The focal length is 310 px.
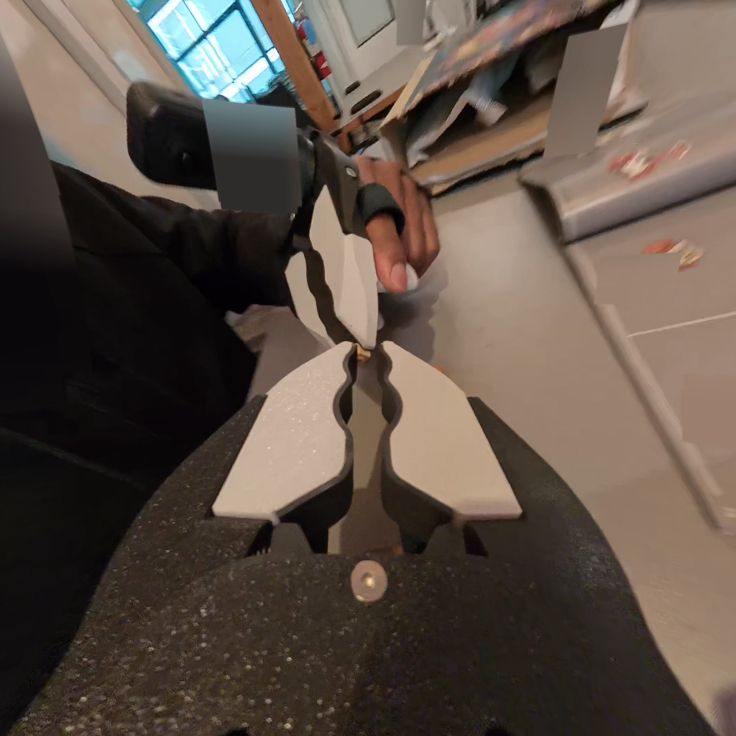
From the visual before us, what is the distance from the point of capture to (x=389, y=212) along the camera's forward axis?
170 millimetres

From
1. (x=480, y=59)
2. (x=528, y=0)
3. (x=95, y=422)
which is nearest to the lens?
(x=95, y=422)

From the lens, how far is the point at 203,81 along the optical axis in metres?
4.334

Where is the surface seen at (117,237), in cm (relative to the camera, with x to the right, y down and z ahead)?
(-22.0, -11.5, 27.1)

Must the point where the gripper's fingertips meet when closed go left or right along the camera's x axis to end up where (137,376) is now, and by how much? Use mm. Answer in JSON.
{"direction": "left", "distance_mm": 180}

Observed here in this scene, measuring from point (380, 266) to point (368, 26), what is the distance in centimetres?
663.1

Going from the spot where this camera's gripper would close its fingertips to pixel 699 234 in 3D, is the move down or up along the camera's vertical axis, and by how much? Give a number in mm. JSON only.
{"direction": "up", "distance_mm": 67}

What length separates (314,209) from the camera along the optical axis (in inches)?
6.98

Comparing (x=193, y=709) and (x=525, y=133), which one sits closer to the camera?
(x=193, y=709)

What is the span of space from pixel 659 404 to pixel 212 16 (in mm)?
6664

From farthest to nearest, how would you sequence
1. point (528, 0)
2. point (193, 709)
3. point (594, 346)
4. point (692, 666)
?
point (528, 0) > point (594, 346) > point (692, 666) > point (193, 709)

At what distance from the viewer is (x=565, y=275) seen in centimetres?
21.2

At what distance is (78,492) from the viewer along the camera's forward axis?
19.2 centimetres

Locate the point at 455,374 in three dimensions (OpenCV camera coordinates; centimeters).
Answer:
(5.9, 0.4, 20.7)

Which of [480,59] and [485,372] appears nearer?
[485,372]

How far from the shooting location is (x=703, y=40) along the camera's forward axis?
11.80 inches

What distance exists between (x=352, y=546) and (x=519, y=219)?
28.9cm

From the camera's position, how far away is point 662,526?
11.9cm

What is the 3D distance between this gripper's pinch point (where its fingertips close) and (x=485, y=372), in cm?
9.2

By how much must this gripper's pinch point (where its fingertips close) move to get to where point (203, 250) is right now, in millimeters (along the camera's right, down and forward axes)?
(-189, -126, 212)

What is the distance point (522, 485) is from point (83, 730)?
0.078 metres

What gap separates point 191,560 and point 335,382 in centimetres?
5.9

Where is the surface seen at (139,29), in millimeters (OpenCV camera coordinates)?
(-2104, -3116, 2841)

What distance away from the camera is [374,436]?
0.681 feet

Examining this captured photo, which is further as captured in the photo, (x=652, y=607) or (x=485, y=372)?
(x=485, y=372)

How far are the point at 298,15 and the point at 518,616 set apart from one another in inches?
128.57

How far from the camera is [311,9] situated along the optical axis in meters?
4.420
